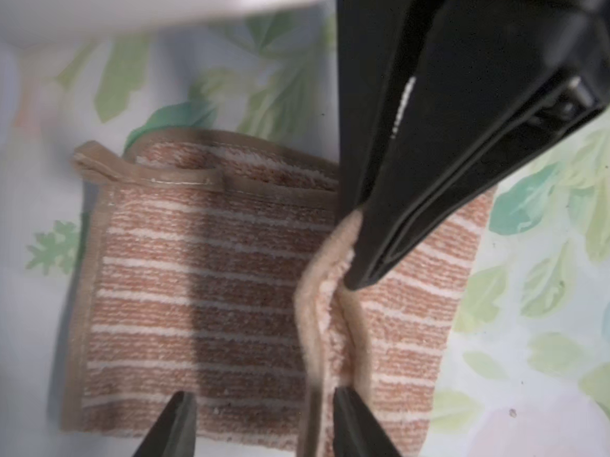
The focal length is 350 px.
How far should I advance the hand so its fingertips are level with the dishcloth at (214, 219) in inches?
2.7
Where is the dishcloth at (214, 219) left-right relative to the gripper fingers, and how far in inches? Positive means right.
-0.9
